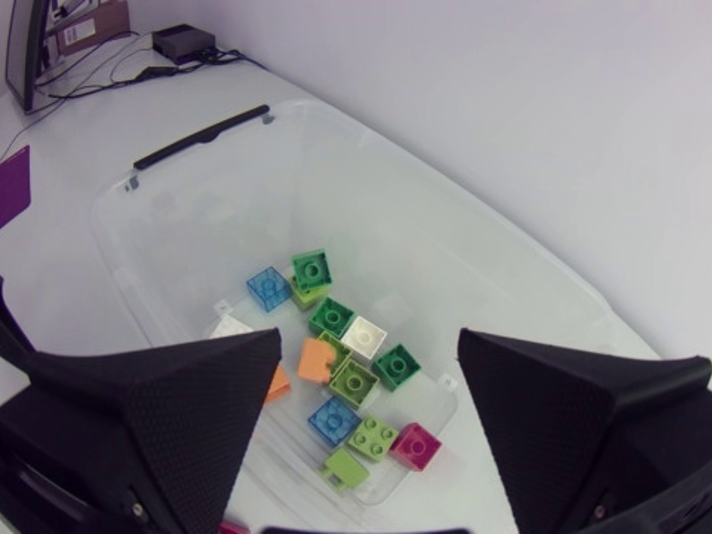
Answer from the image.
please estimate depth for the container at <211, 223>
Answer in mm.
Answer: 240
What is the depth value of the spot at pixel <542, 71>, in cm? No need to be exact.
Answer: 32
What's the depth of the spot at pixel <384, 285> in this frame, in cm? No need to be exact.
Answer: 29
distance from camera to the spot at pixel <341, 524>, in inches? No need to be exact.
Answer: 4
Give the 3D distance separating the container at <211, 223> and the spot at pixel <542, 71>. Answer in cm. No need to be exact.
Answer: 40
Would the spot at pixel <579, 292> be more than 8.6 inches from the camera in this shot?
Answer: No
